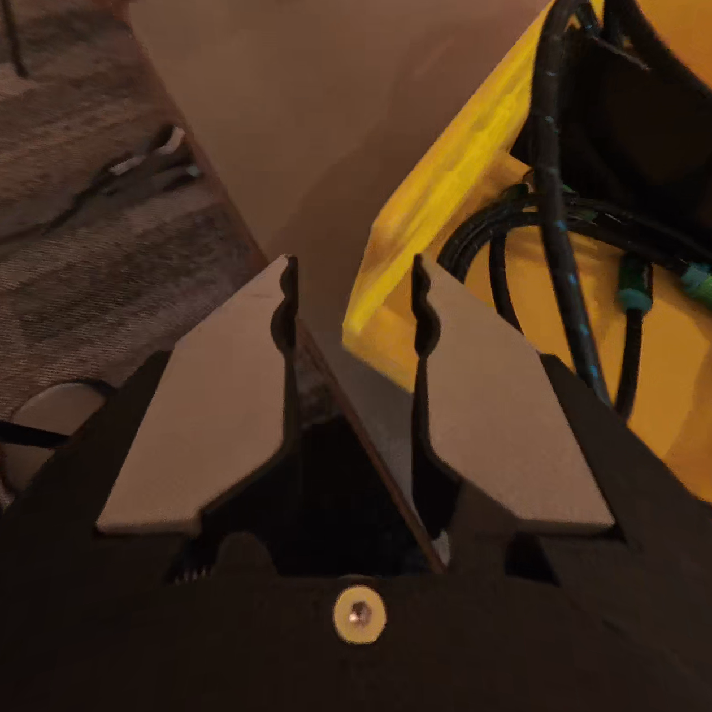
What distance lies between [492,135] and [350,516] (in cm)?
21.5

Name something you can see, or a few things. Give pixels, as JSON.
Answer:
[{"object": "hdmi cables", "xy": [637, 285]}]

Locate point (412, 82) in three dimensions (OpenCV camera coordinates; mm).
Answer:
(35, -169, 259)

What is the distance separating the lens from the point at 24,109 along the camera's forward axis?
3.492ft

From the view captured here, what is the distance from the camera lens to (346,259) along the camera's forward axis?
8.94 inches

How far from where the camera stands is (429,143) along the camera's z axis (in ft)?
0.819

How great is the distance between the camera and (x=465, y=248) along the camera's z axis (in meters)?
0.199

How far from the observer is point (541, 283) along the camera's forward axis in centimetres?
22.4

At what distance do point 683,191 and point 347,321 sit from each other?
167mm

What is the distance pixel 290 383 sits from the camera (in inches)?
3.48

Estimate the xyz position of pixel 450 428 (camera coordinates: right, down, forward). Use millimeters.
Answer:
(16, 12, 79)

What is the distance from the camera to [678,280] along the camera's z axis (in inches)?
8.98

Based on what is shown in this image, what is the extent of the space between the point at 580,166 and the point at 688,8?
0.125 metres

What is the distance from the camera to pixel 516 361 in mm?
92
